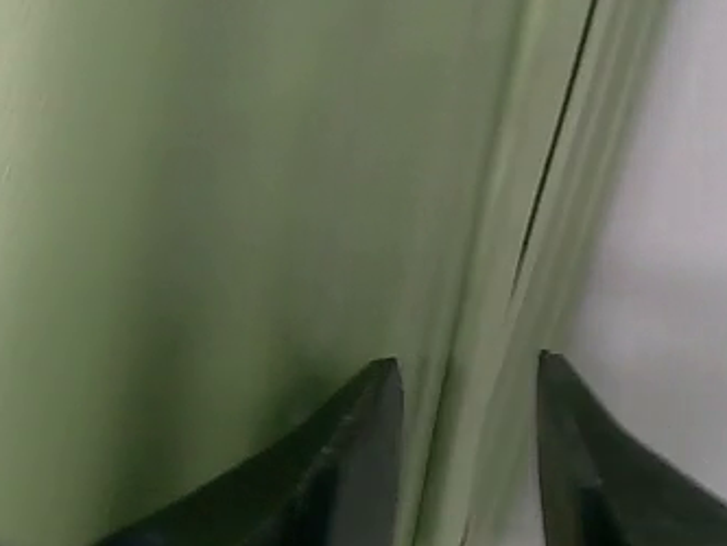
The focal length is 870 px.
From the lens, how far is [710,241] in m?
0.290

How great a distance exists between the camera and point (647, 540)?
69mm

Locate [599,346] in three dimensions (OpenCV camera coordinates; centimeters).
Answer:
(8.8, 2.7, 31.3)

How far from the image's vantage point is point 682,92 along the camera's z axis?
295 millimetres

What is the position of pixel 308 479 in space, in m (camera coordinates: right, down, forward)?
(-0.005, 0.022, 0.093)

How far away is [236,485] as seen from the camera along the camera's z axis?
0.092 meters

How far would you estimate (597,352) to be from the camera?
313mm

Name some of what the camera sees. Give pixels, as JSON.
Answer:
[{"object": "luggage", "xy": [123, 57]}]

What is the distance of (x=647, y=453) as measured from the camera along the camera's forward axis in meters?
0.096

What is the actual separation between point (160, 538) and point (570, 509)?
3.7cm

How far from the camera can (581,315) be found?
316 mm

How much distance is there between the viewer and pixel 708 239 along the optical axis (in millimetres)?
290
